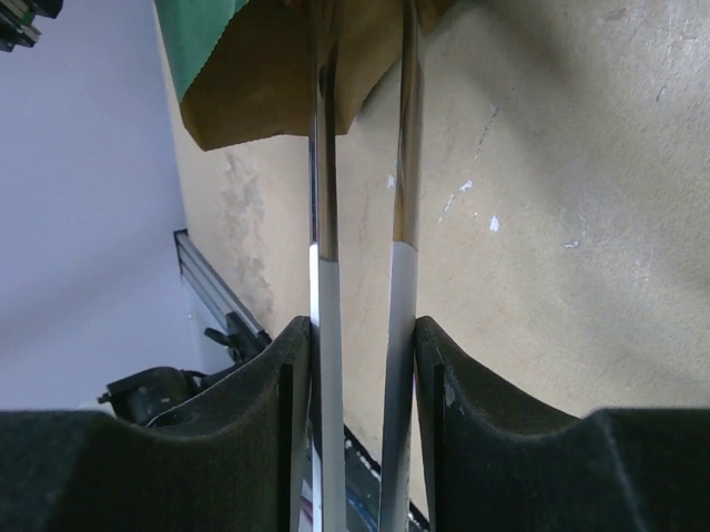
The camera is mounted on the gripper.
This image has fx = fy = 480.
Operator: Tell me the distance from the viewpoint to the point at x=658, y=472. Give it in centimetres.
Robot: 3.1 centimetres from the camera.
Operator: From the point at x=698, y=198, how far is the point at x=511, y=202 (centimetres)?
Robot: Looks like 6.8 centimetres.
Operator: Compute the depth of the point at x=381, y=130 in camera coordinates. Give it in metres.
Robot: It's about 0.252 metres away.
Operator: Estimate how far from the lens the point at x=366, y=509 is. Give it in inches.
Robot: I'd estimate 15.6 inches.
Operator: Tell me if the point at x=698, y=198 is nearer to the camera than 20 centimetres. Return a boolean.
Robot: True
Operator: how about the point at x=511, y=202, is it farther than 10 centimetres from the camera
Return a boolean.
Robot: True
